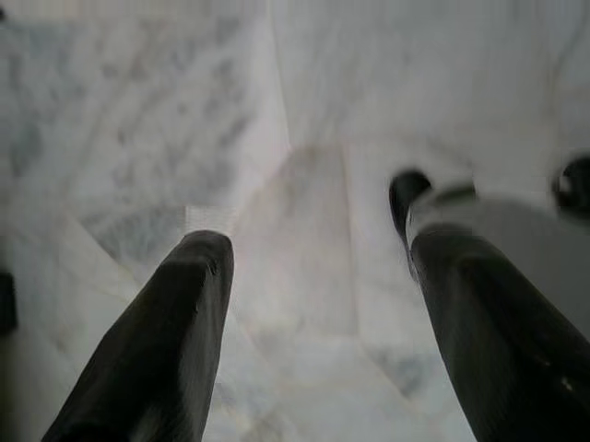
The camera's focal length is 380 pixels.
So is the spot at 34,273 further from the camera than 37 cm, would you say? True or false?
True.
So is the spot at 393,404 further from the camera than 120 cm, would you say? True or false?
False.
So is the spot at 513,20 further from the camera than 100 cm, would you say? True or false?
False.
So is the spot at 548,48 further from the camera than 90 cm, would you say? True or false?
False.
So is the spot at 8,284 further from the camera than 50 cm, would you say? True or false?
True.
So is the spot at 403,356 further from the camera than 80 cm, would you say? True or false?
False.
